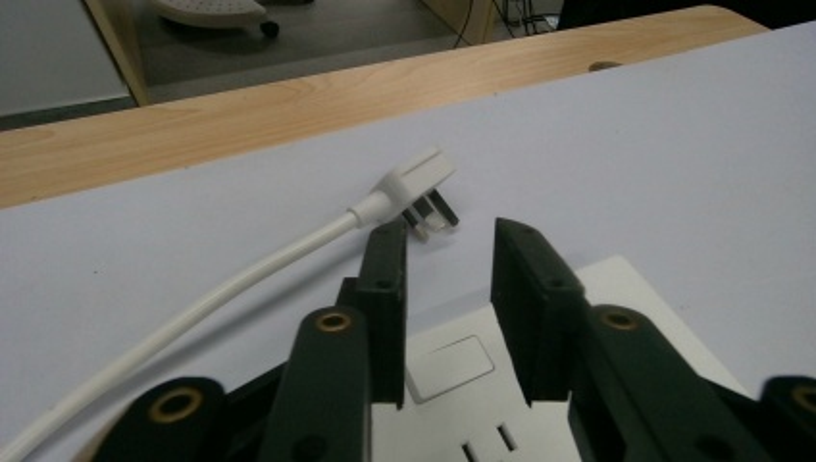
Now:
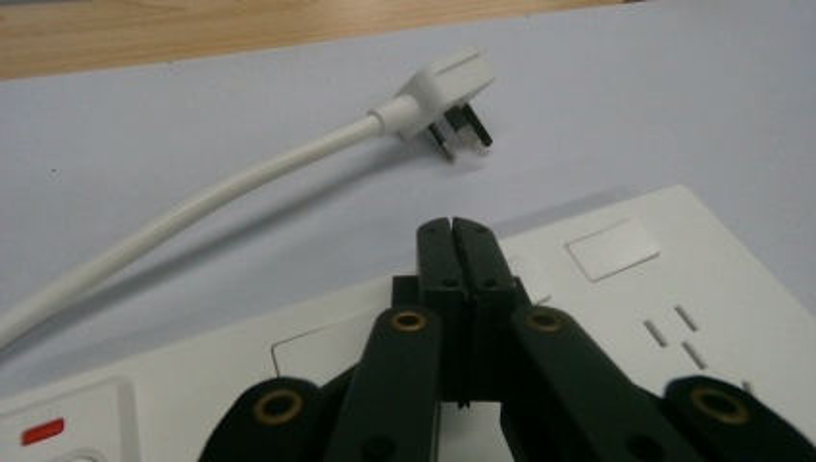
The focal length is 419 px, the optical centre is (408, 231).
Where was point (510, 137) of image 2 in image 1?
[478, 212]
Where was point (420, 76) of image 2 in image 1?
[389, 177]
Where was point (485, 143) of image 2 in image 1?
[453, 223]
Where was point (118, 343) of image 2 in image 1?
hidden
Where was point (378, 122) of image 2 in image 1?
[355, 218]
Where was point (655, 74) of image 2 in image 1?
[613, 139]
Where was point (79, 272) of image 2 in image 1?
[117, 364]
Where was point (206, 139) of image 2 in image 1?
[217, 235]
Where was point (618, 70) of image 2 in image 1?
[579, 139]
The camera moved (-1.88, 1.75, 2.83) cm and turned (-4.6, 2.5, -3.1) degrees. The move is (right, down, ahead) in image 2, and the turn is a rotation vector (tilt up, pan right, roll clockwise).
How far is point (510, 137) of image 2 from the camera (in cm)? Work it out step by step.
In image 1: (478, 212)
Lens distortion: small
Corrected for the turn = (478, 212) rotated by (4.6, -2.5, 3.1) degrees = (462, 182)
Disparity in x = 462 - 510 = -48 px
Pixels from centre = 462 - 408 = 54 px
Depth = (focal length * move right - pixels from centre * move ahead) / disparity = (419 * (-1.88) - 54 * 2.83) / (-48) = (-787.72 - 152.82) / (-48) = -940.54 / (-48) = 19.6 cm
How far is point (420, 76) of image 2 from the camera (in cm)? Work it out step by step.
In image 1: (389, 177)
Lens distortion: small
Corrected for the turn = (389, 177) rotated by (4.6, -2.5, 3.1) degrees = (374, 141)
Disparity in y = 141 - 76 = 65 px
Pixels from centre = 141 - 231 = -90 px
Depth = (focal length * move down - pixels from centre * move ahead) / disparity = (419 * 1.75 - (-90) * 2.83) / 65 = (733.25 - (-254.7)) / 65 = 987.95 / 65 = 15.2 cm
